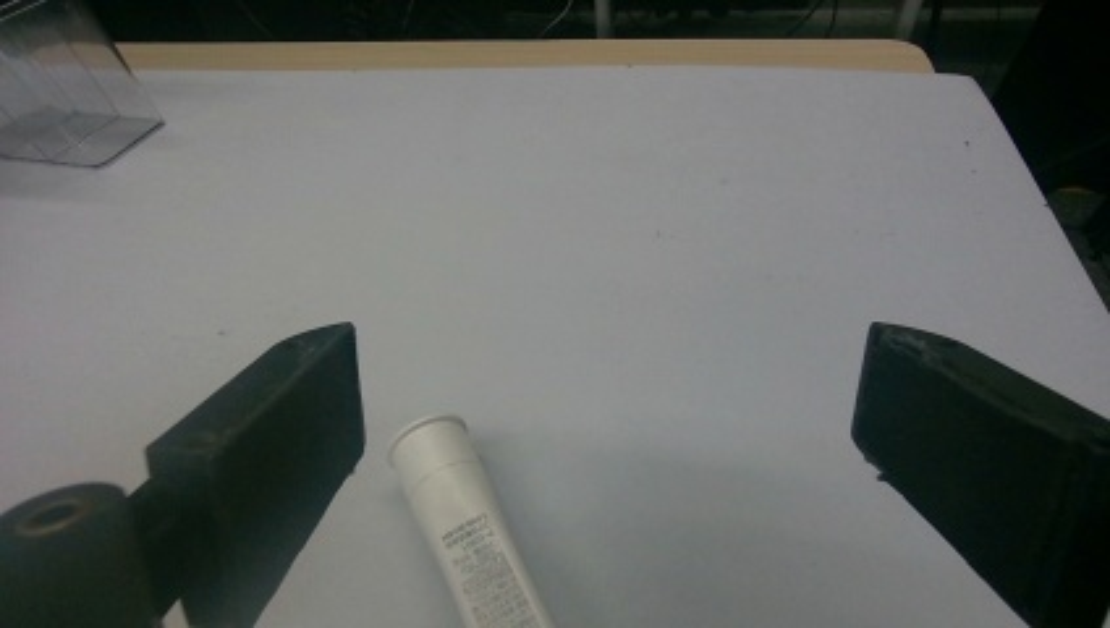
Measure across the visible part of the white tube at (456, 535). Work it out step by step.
Actual size ≈ 1.9 cm
Edge pixels: (433, 546), (500, 516)
Apparent size = sqrt((500 - 433)^2 + (546 - 516)^2) = 73 px
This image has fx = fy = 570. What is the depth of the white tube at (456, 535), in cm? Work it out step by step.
Depth = focal length * actual size / apparent size = 570 * 1.9 / 73 = 14.8 cm
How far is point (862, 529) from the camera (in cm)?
16.5
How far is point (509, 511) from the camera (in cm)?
17.9
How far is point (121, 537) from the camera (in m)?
0.051
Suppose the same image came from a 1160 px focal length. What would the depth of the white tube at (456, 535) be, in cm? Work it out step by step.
Depth = focal length * actual size / apparent size = 1160 * 1.9 / 73 = 30.2 cm
